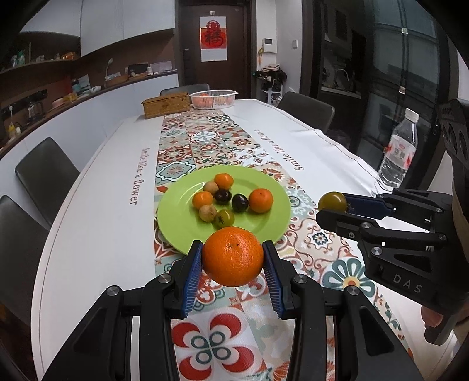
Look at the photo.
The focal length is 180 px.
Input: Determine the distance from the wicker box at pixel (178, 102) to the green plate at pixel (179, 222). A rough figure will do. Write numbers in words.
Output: Seven hundred ninety-five millimetres.
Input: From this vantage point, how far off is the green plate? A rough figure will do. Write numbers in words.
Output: Two hundred seventy-two millimetres.
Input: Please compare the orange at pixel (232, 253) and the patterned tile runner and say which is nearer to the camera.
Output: The orange.
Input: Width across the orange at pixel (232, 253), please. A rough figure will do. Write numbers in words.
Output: Thirty-eight millimetres.
